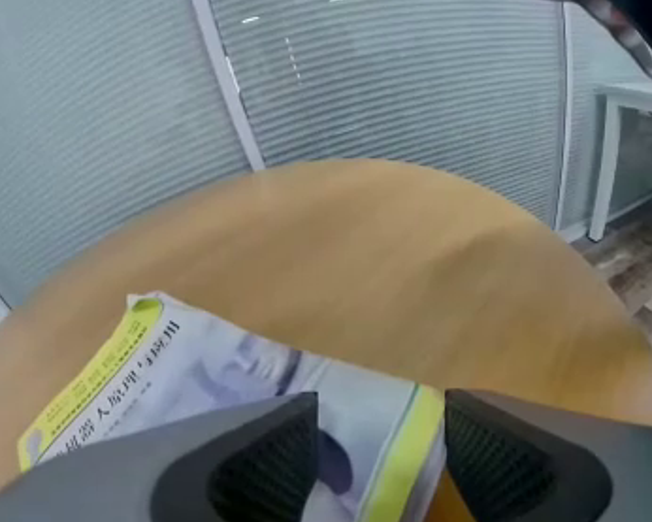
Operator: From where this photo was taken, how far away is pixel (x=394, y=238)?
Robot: It's 0.242 metres away.
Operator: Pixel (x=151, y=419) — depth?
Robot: I'd say 0.157 metres.
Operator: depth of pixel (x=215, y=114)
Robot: Approximately 0.670 metres.
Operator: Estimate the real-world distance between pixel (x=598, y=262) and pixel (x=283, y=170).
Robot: About 1.429 metres apart.
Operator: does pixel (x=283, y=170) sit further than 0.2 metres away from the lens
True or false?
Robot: true
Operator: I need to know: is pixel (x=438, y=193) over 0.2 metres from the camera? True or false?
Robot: true
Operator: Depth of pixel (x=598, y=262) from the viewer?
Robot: Maybe 0.968 metres.
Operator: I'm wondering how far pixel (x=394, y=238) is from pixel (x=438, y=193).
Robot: 0.095 metres
